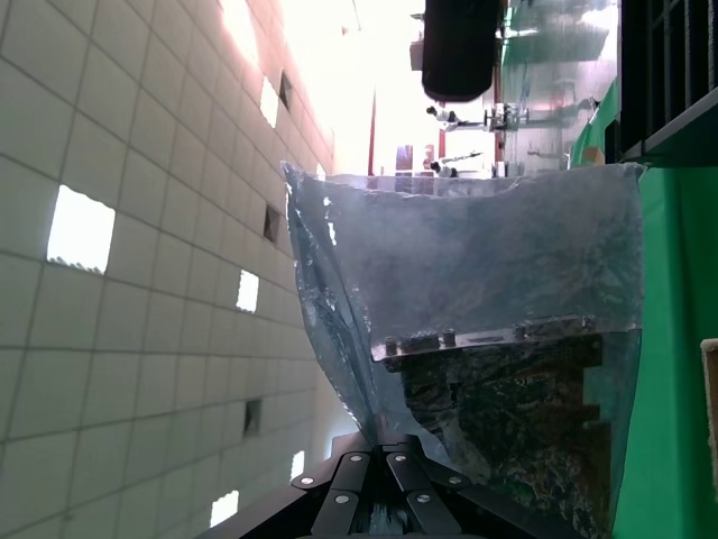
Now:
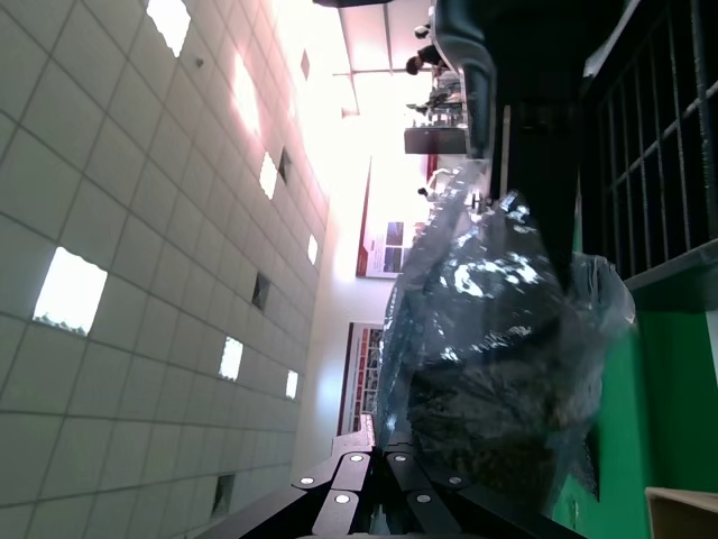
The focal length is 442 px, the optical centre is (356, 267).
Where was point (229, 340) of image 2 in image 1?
[244, 274]
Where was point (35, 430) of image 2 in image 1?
[67, 365]
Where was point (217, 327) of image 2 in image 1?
[231, 261]
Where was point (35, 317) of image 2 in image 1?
[49, 258]
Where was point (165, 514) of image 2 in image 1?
[200, 437]
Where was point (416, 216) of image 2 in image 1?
[426, 137]
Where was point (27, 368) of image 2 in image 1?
[50, 308]
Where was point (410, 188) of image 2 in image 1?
[418, 108]
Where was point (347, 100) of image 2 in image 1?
[346, 15]
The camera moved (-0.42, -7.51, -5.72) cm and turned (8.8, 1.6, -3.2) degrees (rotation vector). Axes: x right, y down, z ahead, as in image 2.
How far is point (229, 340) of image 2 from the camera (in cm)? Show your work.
In image 1: (244, 274)
Lens distortion: small
Corrected for the turn = (244, 274) rotated by (-8.8, -1.6, 3.2) degrees = (227, 336)
Shift in y = 336 - 340 = -4 px, too small to triangulate
Estimated depth: about 569.5 cm
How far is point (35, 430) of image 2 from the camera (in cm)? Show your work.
In image 1: (67, 365)
Lens distortion: small
Corrected for the turn = (67, 365) rotated by (-8.8, -1.6, 3.2) degrees = (28, 424)
Shift in x = 28 - 35 = -7 px, too small to triangulate
Estimated depth: about 307.0 cm
